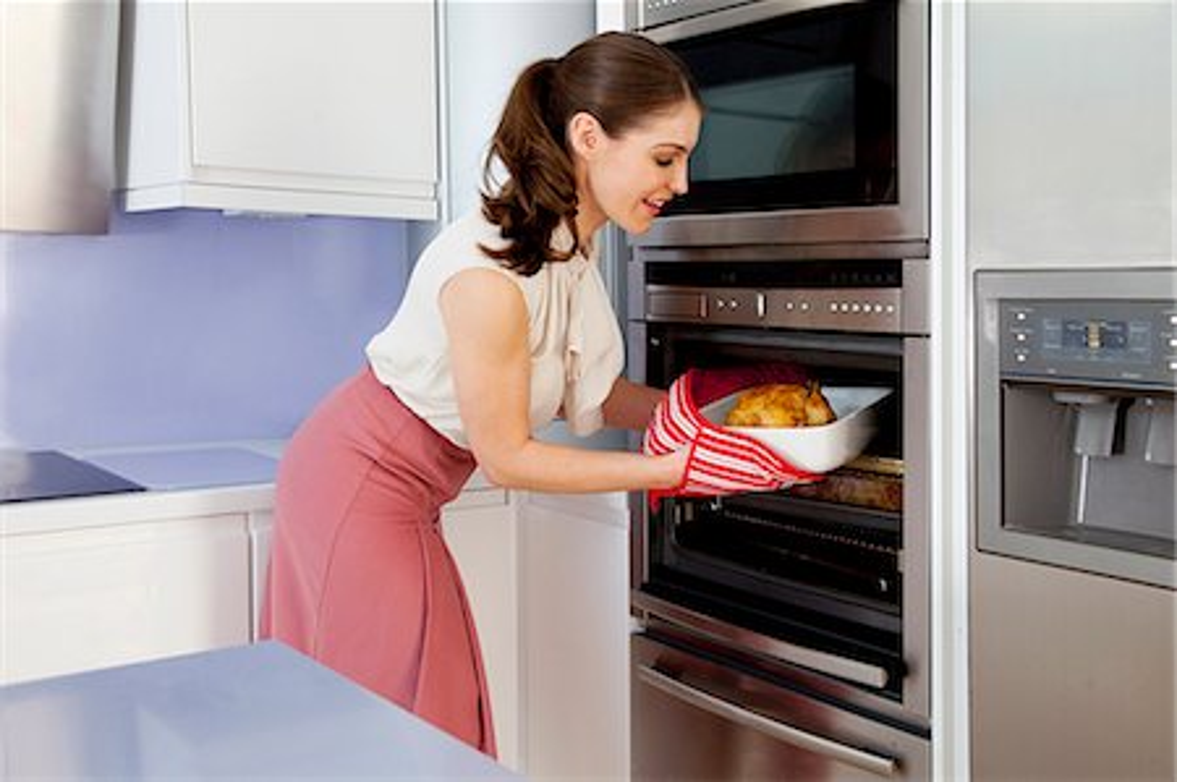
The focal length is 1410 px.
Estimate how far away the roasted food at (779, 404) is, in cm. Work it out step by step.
Opposite edges: (725, 420), (834, 416)
Real span ≈ 13.2 cm
Span in the image = √((834 - 725)² + (420 - 416)²) = 109 px
Depth = focal length · real span / span in the image = 1410 · 13.2 / 109 = 170.8 cm
